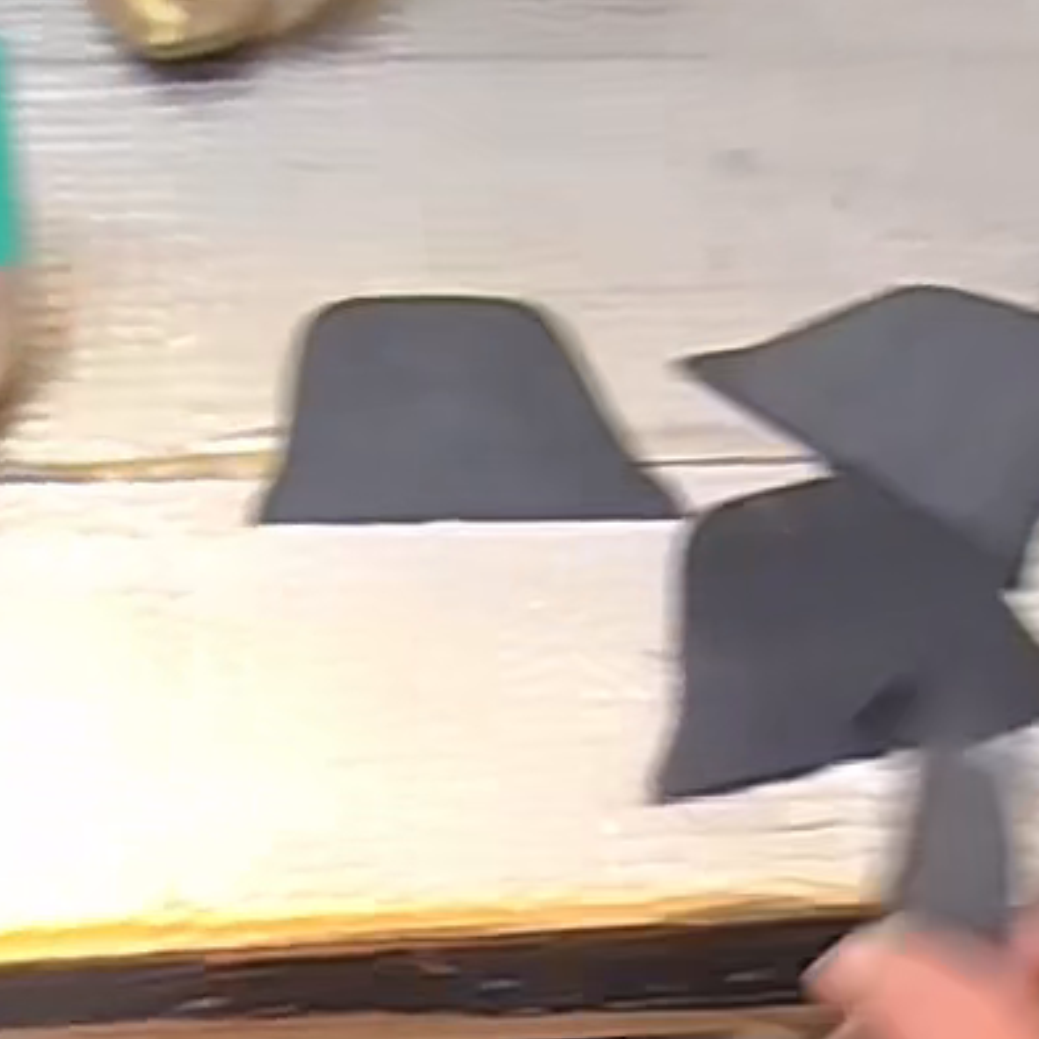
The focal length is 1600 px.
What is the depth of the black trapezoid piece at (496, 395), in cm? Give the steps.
Edge pixels: (258, 512), (680, 510)
Actual size ≈ 12.5 cm
Size in pixels = sqrt((680 - 258)^2 + (512 - 510)^2) = 422 px
Distance = focal length * actual size / size in pixels = 1600 * 12.5 / 422 = 47.4 cm
